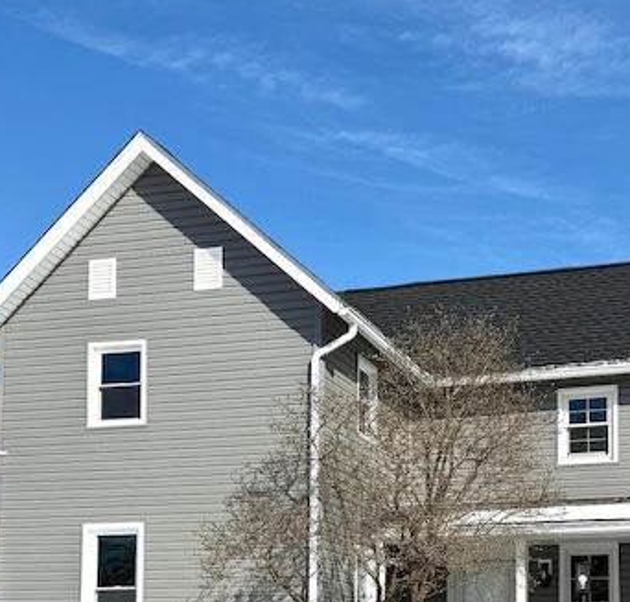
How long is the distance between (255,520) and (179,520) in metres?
1.93

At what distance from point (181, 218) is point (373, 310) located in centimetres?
594

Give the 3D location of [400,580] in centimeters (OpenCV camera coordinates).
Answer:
(107, 350, 1687)

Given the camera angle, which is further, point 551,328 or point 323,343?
point 551,328

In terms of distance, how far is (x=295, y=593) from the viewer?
694 inches

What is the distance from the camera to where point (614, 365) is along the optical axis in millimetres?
20486

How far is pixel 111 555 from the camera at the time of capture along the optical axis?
64.0 feet

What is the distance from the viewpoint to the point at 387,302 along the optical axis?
995 inches

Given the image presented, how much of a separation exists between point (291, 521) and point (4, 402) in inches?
213

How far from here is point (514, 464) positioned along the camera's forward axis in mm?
17808

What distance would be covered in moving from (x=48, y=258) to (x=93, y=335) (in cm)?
139

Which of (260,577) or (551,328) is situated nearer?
(260,577)

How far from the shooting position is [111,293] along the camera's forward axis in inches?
798

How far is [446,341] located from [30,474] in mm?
6461

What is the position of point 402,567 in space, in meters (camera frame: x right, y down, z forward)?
(1.08, 3.32, 16.76)

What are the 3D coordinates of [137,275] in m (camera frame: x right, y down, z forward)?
(-2.58, -0.37, 20.13)

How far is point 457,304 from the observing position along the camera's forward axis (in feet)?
79.5

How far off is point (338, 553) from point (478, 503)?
2199 mm

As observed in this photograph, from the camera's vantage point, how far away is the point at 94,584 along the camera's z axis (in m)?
19.4

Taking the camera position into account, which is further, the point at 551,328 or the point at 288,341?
the point at 551,328

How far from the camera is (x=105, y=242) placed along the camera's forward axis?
20.5 meters
